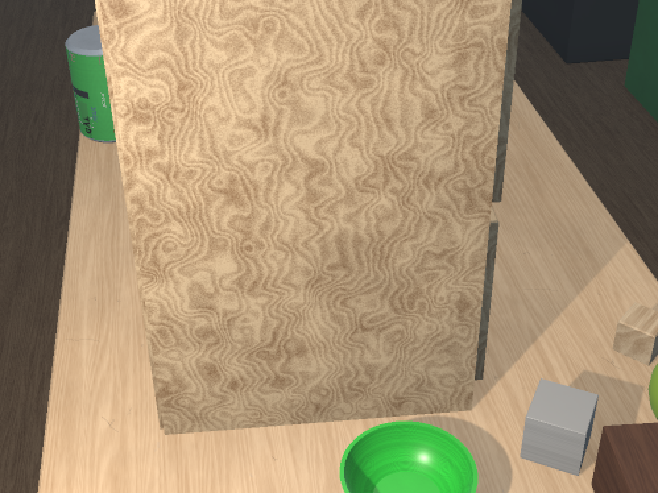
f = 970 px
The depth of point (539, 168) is 1005 mm.
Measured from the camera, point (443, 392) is 713 mm away.
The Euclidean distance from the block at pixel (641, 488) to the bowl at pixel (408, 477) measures 156 mm.
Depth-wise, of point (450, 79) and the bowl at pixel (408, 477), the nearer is point (450, 79).
